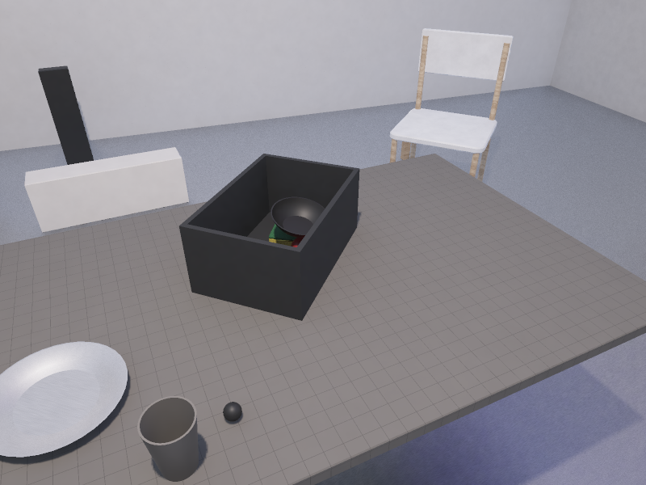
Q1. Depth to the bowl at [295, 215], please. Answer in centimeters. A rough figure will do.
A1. 117 centimetres

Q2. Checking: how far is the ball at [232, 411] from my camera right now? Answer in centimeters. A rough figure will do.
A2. 77 centimetres

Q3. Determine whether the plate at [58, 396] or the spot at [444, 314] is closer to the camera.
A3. The plate at [58, 396]

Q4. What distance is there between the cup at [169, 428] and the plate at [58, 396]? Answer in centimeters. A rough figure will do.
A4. 24 centimetres

